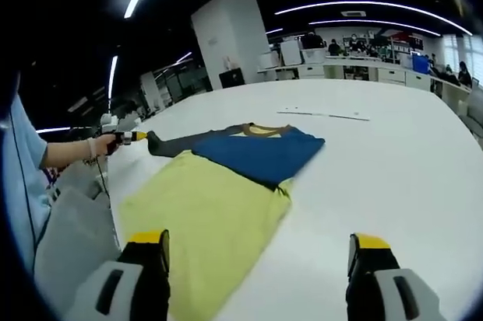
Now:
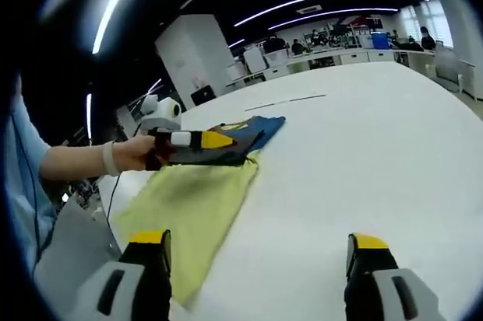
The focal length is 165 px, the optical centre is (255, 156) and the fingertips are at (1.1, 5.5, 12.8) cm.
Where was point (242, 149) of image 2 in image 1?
[273, 170]
